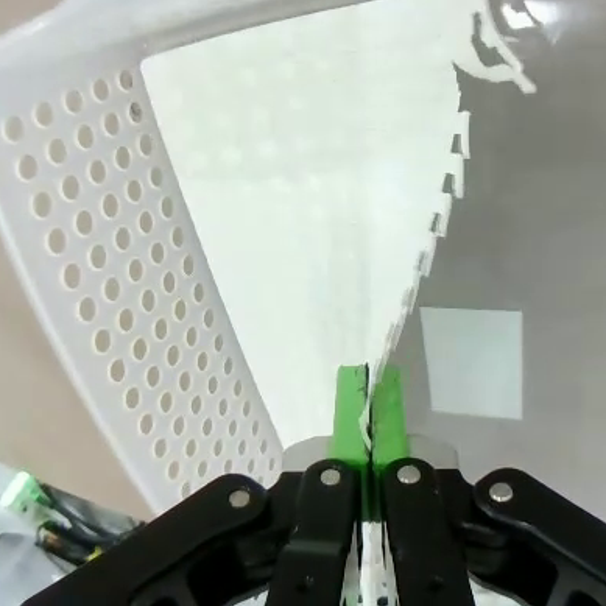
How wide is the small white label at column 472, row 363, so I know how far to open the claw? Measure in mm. roughly 36 millimeters
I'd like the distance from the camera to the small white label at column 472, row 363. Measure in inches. Around 7.9 inches.
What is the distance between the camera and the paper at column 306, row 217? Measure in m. It's about 0.190 meters away.
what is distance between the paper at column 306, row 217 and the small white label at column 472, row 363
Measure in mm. 79 millimeters
